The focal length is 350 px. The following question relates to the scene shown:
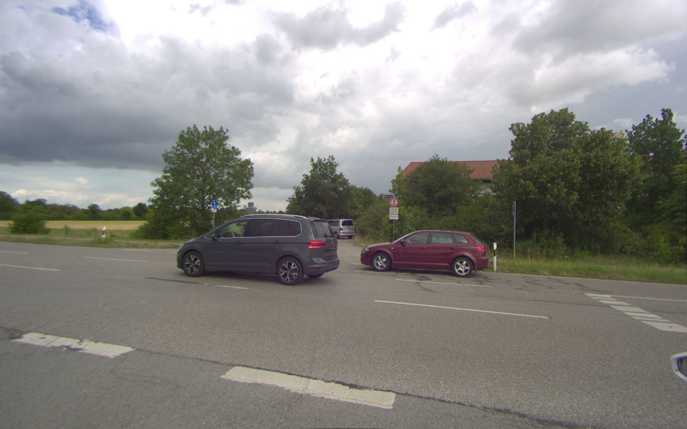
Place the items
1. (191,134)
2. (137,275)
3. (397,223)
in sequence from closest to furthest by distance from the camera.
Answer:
1. (137,275)
2. (397,223)
3. (191,134)

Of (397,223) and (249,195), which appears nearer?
(397,223)

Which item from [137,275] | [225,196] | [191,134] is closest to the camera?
[137,275]

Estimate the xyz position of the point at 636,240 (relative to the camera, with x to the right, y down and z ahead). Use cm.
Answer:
(1664, 131, 2019)

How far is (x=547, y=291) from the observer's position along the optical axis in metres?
8.29

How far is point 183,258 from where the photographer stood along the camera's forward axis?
364 inches

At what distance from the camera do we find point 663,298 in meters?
7.94

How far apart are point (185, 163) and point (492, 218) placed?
22.2 m

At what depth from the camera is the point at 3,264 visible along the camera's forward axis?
32.4 ft

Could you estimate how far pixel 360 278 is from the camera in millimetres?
9603

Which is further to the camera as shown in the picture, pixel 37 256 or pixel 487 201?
pixel 487 201

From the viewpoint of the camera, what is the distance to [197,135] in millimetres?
26327

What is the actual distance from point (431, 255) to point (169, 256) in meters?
9.65

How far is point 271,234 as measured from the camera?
28.3 feet

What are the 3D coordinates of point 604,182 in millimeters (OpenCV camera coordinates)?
(13562, -1749, 18457)

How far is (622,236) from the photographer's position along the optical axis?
21571mm

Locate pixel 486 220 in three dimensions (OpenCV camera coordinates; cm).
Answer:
(1006, 20, 2517)

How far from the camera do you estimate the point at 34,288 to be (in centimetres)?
682

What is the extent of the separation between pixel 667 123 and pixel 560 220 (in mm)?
9920

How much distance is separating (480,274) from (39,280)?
11.5 meters

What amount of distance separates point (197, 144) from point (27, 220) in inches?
750

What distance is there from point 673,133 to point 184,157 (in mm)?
33676

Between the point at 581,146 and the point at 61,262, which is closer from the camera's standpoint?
the point at 61,262
